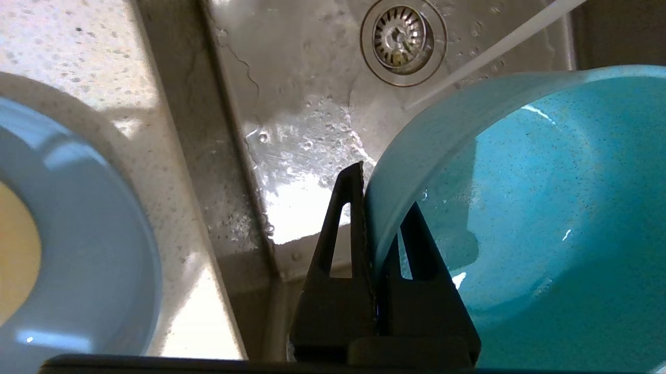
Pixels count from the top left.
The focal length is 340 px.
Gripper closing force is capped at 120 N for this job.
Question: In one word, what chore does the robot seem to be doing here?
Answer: Dishwashing

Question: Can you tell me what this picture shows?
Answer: A black gripper holds a teal bowl by its rim over a metal sink, with a blue dish on the speckled counter to the left.

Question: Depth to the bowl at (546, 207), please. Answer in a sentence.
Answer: The bowl at (546, 207) sits about 0.140 m away.

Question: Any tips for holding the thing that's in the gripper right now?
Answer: Grip the rim firmly, keep it steady

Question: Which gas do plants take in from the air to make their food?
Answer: Carbon dioxide

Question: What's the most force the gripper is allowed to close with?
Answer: The closing force is capped at 120 N.

